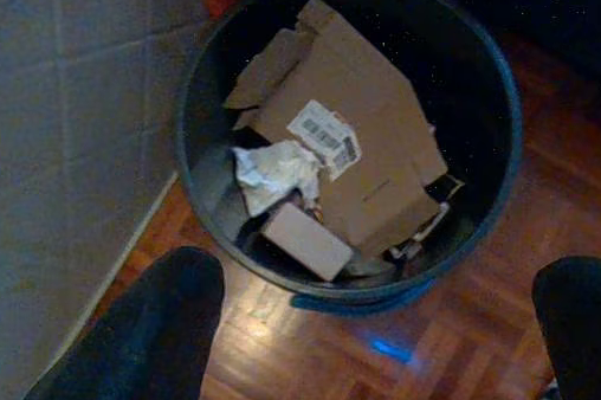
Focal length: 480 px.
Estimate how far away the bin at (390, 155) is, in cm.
44.2
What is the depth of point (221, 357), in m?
0.723
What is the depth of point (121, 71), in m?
0.527
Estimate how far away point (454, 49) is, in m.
0.456
